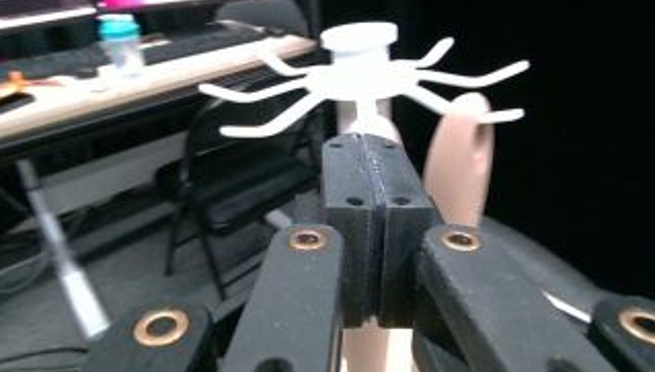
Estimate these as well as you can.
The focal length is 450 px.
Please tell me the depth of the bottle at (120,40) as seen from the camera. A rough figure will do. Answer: ~46 inches.
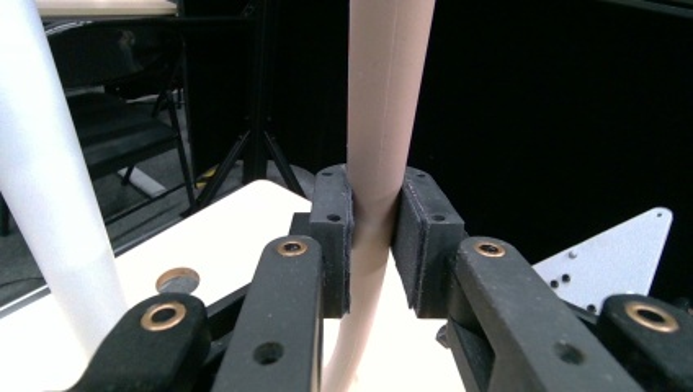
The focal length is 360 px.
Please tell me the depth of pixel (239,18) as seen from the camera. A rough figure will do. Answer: ~48 inches.
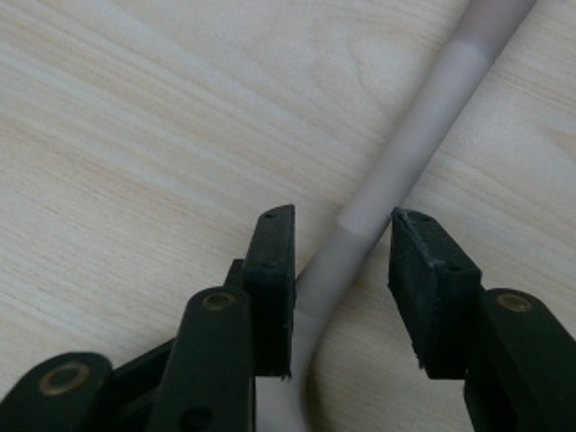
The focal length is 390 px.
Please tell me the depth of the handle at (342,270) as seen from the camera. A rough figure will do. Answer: ~4 inches.
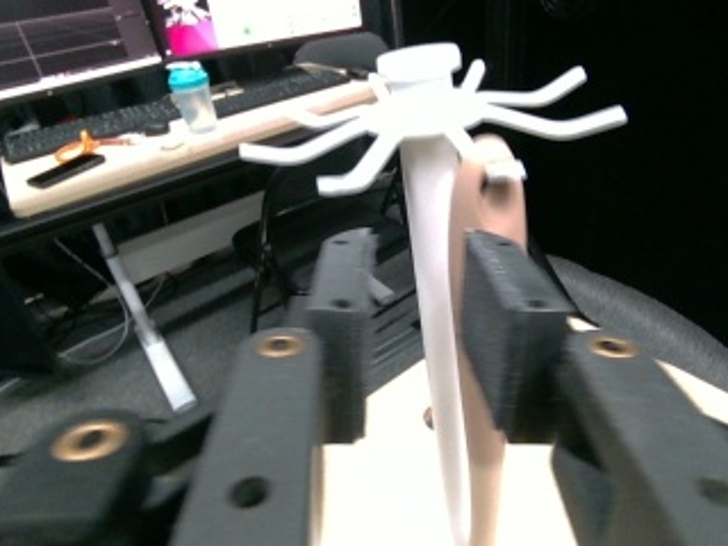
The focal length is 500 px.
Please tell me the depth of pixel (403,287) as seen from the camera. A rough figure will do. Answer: ~73 inches.
